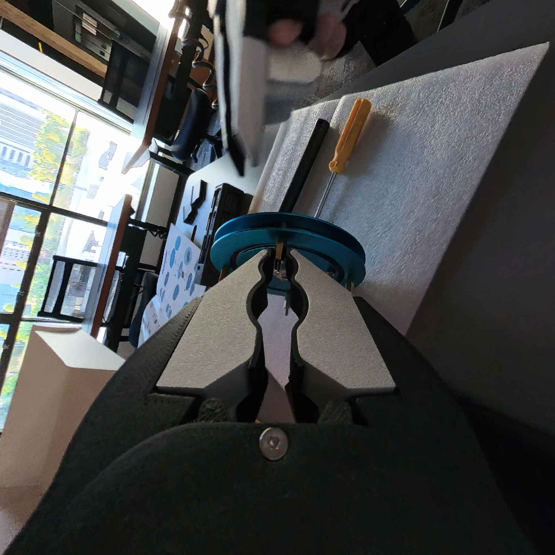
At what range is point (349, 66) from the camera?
1283mm

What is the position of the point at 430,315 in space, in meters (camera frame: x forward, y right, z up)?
(0.168, 0.107, -0.026)

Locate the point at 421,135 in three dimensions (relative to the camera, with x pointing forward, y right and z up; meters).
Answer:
(0.195, 0.117, 0.116)

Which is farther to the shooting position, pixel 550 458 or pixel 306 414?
pixel 306 414

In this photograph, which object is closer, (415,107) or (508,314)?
(508,314)

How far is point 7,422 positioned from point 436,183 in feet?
2.654

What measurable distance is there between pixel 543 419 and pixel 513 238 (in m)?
0.097

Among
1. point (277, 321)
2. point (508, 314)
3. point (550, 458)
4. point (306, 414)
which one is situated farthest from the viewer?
point (277, 321)

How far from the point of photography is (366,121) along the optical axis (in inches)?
9.41

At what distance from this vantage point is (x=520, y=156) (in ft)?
0.482

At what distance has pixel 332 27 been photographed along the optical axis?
0.171m

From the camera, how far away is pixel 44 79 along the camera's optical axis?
2.381m

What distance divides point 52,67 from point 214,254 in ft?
11.126

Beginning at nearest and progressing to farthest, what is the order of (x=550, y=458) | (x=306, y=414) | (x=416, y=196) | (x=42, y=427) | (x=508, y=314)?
(x=550, y=458)
(x=508, y=314)
(x=416, y=196)
(x=306, y=414)
(x=42, y=427)

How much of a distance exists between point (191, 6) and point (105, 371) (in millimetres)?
1869

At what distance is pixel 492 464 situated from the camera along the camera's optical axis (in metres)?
0.119

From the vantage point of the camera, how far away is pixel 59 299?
174.7 centimetres

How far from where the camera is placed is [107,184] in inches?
117.78

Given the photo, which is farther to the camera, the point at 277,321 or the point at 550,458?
the point at 277,321

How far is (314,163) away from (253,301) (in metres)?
0.245

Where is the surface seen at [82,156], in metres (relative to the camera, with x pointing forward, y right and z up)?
(2.814, -2.224, 1.384)

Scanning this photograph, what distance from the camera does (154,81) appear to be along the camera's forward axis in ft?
4.196
